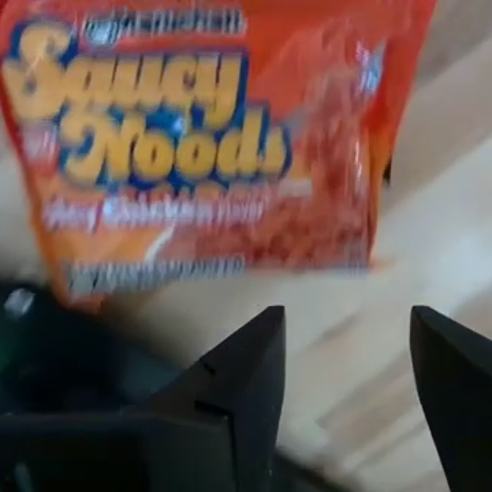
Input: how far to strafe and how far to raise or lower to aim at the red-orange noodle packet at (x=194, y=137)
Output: 4.7 centimeters left, 4.1 centimeters up
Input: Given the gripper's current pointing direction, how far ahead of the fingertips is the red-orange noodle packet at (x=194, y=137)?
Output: about 5.0 centimeters
